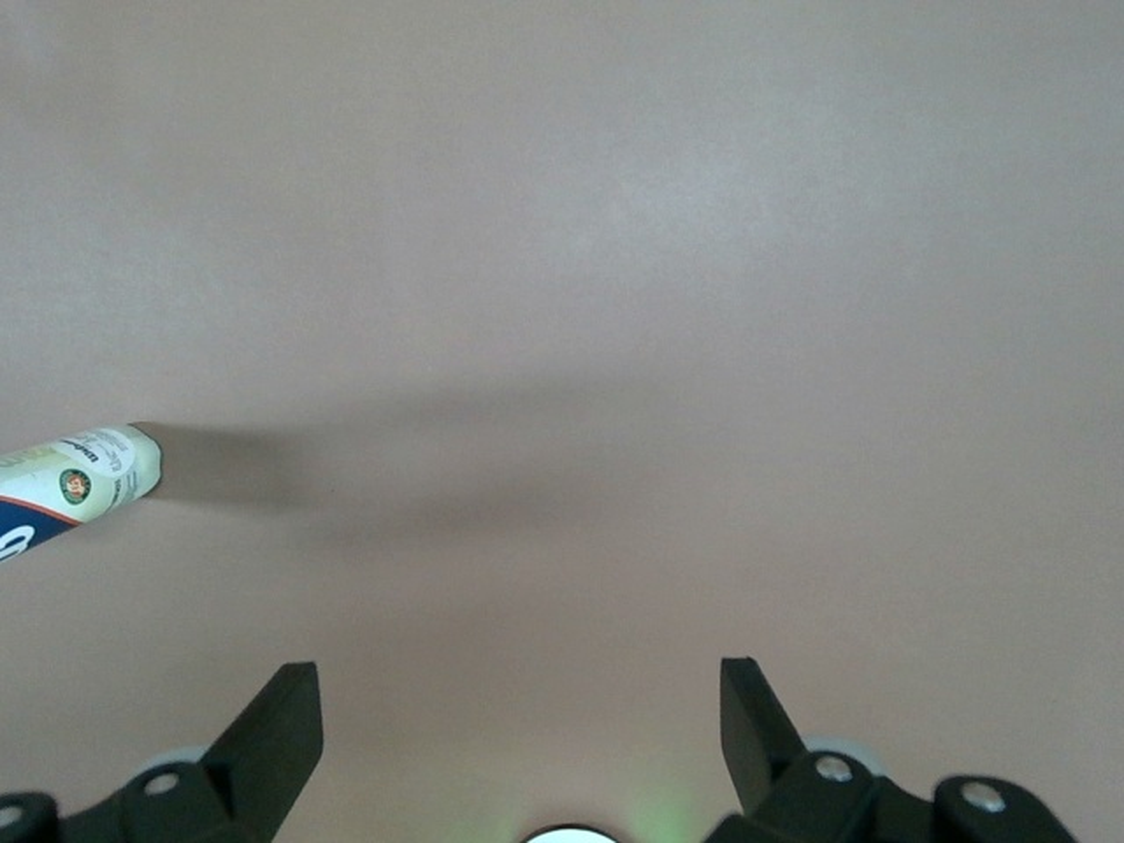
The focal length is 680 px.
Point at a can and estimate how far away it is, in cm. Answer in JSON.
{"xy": [60, 483], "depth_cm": 50.4}
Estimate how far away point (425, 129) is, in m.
0.569
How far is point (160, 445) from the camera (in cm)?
63.3
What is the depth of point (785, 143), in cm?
56.2
